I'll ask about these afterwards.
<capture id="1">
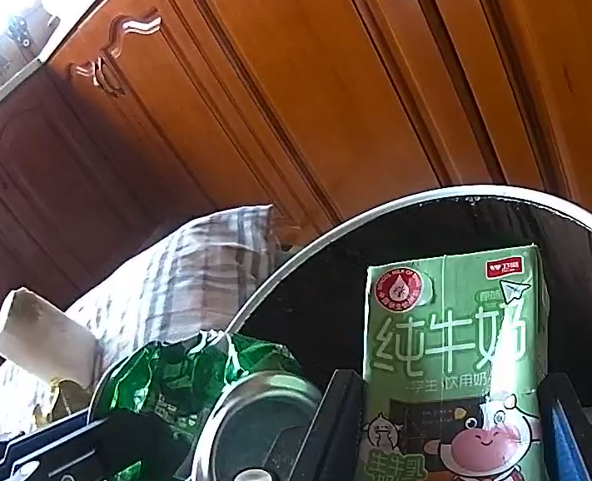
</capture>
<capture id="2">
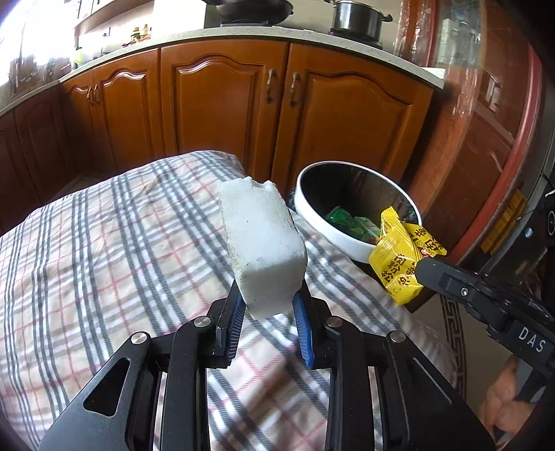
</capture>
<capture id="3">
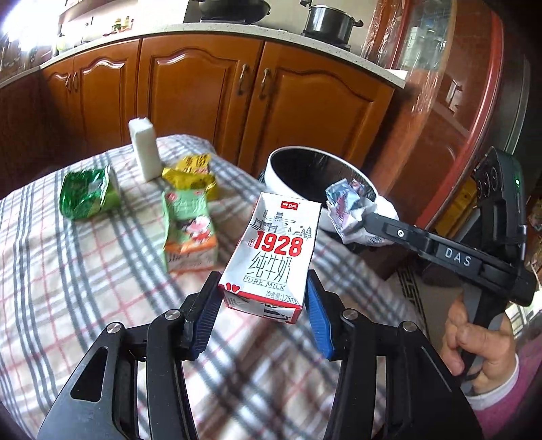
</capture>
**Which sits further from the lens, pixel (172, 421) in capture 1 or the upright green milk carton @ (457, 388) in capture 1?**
pixel (172, 421) in capture 1

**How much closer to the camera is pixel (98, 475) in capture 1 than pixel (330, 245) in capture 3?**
8.3 cm

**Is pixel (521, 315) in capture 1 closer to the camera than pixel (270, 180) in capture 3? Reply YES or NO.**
YES

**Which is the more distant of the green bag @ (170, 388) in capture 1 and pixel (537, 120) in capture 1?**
pixel (537, 120) in capture 1

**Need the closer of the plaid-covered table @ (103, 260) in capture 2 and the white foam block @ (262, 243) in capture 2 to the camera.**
the white foam block

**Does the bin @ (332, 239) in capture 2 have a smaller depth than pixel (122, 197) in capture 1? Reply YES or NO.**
YES

